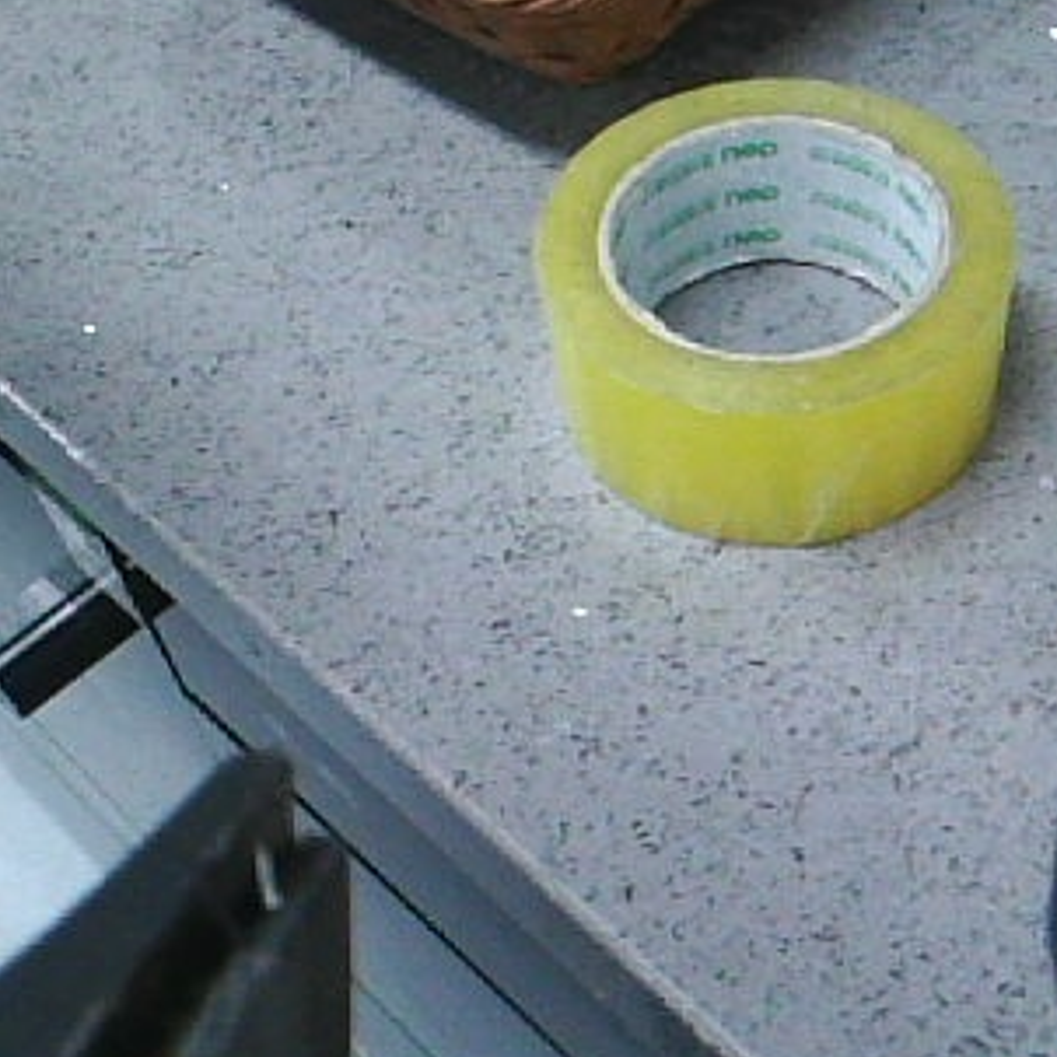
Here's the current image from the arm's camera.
Q: width of the tape at (771, 449)?
A) 58 mm
B) 100 mm
A: B
Q: the depth at the tape at (771, 449)?
A) 370 mm
B) 224 mm
A: A
